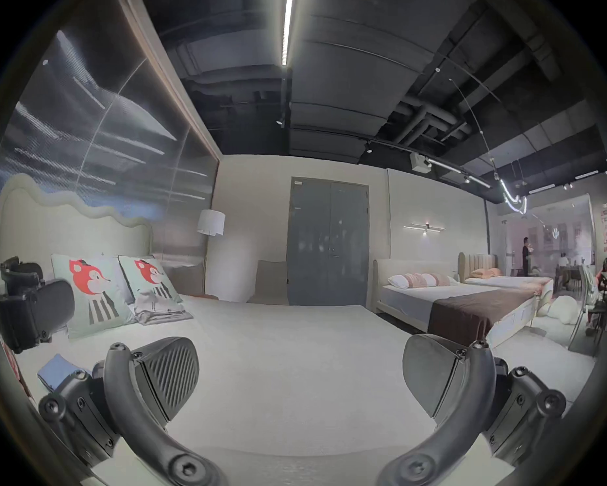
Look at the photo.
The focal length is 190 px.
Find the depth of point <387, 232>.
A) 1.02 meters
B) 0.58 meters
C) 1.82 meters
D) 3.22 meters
D
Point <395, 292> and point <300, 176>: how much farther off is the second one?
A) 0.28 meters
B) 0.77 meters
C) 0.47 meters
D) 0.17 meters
B
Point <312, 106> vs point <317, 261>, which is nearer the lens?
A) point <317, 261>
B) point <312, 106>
B
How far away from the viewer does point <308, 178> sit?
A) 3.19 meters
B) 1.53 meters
A
